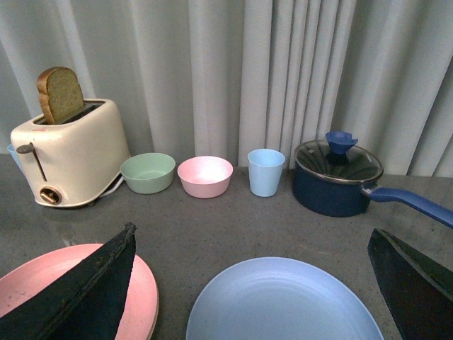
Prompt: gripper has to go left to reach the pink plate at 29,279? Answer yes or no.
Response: Yes

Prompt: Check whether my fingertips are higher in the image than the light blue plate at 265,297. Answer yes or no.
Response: Yes.

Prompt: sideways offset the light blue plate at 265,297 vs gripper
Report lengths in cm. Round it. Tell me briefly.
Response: Approximately 4 cm right.

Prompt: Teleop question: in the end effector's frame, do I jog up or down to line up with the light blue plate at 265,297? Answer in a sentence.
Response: The gripper should go down.

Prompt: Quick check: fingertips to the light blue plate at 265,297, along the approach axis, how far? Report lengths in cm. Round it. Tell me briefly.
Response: Roughly 17 cm ahead of the tips.

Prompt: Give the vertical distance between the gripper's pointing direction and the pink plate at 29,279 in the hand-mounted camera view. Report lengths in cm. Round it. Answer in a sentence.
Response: Shift 25 cm down to line up.

